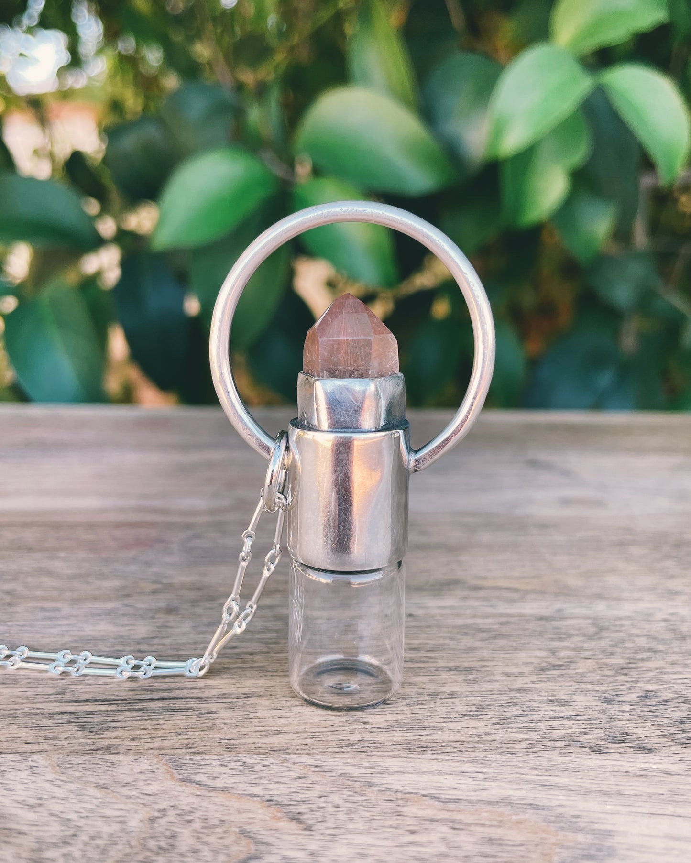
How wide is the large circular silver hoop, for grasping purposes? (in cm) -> Maybe 3.7 cm.
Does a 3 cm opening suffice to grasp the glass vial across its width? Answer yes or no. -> yes
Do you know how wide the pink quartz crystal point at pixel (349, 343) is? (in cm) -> My estimate is 1.2 cm.
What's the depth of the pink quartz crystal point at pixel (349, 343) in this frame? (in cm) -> I'd say 14.3 cm.
